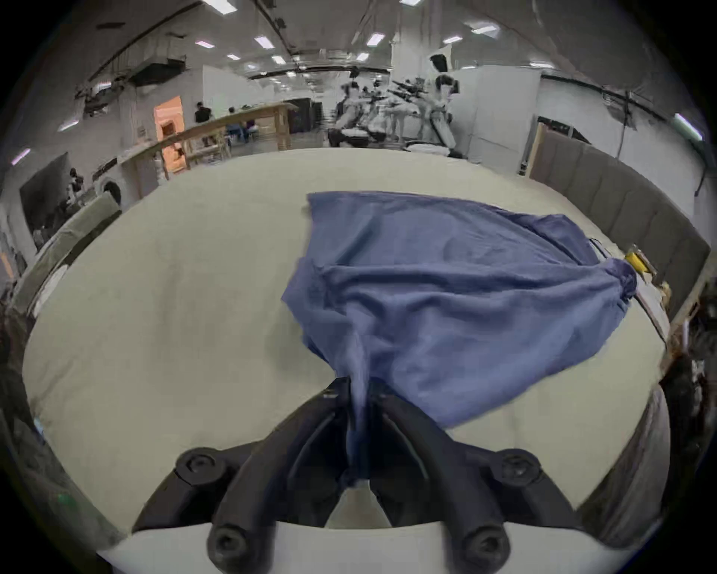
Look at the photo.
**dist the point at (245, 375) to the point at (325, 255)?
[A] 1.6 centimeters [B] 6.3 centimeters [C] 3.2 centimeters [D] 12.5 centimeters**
[D] 12.5 centimeters

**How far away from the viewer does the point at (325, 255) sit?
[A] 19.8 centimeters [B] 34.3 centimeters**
[A] 19.8 centimeters

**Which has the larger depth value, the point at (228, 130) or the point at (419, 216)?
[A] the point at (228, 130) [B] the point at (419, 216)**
[A] the point at (228, 130)

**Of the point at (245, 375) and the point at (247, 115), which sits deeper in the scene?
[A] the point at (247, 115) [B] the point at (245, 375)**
[A] the point at (247, 115)

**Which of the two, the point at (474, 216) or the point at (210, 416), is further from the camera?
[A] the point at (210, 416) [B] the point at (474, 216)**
[B] the point at (474, 216)

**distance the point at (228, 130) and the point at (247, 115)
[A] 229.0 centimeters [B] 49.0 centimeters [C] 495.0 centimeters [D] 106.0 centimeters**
[C] 495.0 centimeters

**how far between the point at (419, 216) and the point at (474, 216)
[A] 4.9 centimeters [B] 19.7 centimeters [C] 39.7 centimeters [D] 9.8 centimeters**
[D] 9.8 centimeters

